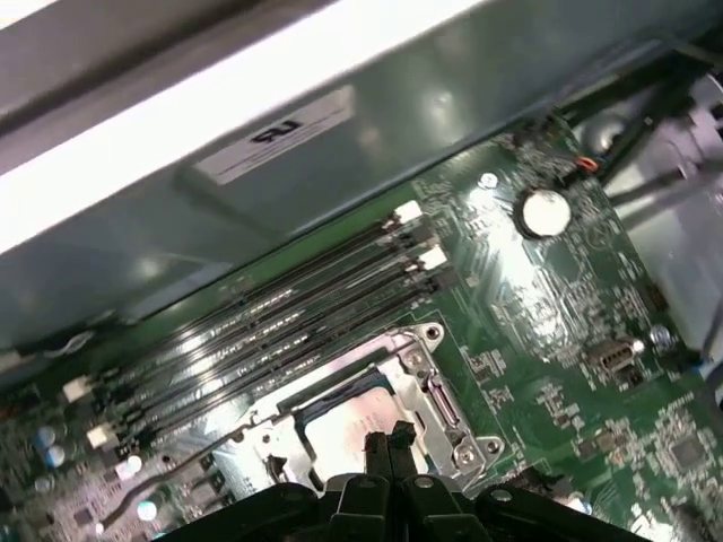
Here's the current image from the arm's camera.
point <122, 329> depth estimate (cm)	19.1
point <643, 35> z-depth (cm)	15.9
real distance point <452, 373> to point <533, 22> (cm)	13.9
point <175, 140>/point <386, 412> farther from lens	point <386, 412>
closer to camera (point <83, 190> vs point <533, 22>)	point <83, 190>
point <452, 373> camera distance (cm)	19.5
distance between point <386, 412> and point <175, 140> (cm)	14.6
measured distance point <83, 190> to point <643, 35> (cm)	18.6
